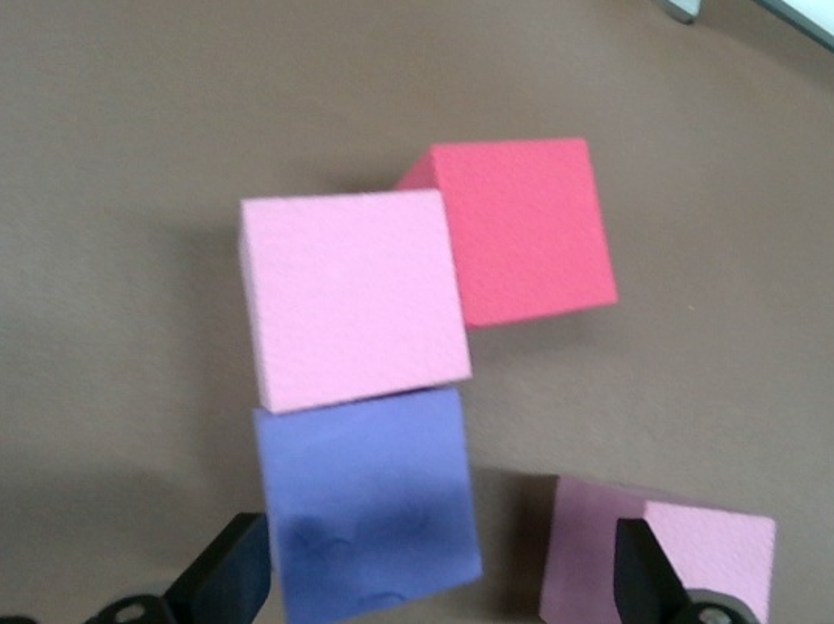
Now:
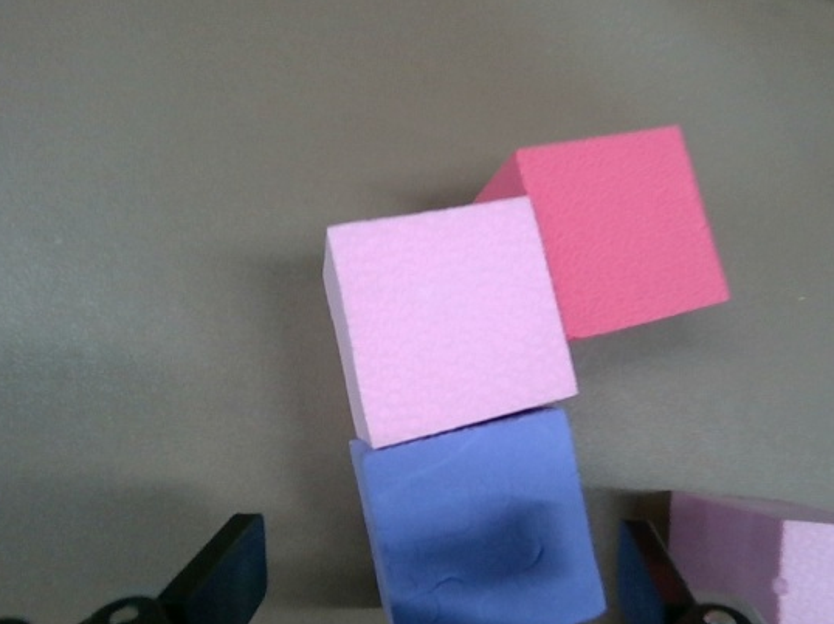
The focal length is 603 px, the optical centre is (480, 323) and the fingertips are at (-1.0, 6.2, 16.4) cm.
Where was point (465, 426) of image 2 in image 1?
[363, 399]
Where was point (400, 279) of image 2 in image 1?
[311, 257]
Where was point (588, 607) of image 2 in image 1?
[465, 572]
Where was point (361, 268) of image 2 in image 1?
[274, 243]
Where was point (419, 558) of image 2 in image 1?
[309, 519]
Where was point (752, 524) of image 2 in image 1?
[625, 506]
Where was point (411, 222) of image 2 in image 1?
[326, 203]
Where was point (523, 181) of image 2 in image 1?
[435, 175]
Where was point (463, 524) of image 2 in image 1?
[354, 489]
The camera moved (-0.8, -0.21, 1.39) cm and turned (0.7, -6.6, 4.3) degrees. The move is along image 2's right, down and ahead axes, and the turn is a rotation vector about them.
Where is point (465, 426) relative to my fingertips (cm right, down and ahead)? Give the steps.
Match in image 1: (363, 399)
Lens distortion: small
Without the rotation = (363, 399) rotated by (-0.7, 6.6, -4.3) degrees = (440, 411)
Disparity in x = 440 − 465 = -25 px
Pixels from centre = 440 − 480 = -40 px
Depth = (focal length × move right − pixels from centre × move ahead) / disparity = (603 × (-0.8) − (-40) × 1.39) / (-25) = (-482.4 − (-55.6)) / (-25) = -426.8 / (-25) = 17.1 cm
Right of the camera = (x − centre x) × depth / focal length = (465 − 480) × 17.1 / 603 = -0.4 cm
Down from the camera = (y − centre y) × depth / focal length = (426 − 323) × 17.1 / 603 = 2.9 cm
Offset = (right, down, depth) − fingertips = (-0.4, 2.9, 17.1) − (-1.0, 6.2, 16.4) = (0.6, -3.3, 0.7) cm
Between the fingers? no
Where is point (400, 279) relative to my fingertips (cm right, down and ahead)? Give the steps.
Match in image 1: (311, 257)
Lens distortion: small
Without the rotation = (311, 257) rotated by (-0.7, 6.6, -4.3) degrees = (380, 276)
Disparity in x = 380 − 400 = -20 px
Pixels from centre = 380 − 480 = -100 px
Depth = (focal length × move right − pixels from centre × move ahead) / disparity = (603 × (-0.8) − (-100) × 1.39) / (-20) = (-482.4 − (-139)) / (-20) = -343.4 / (-20) = 17.2 cm
Right of the camera = (x − centre x) × depth / focal length = (400 − 480) × 17.2 / 603 = -2.3 cm
Down from the camera = (y − centre y) × depth / focal length = (279 − 323) × 17.2 / 603 = -1.3 cm
Offset = (right, down, depth) − fingertips = (-2.3, -1.3, 17.2) − (-1.0, 6.2, 16.4) = (-1.3, -7.5, 0.8) cm
Between the fingers? no
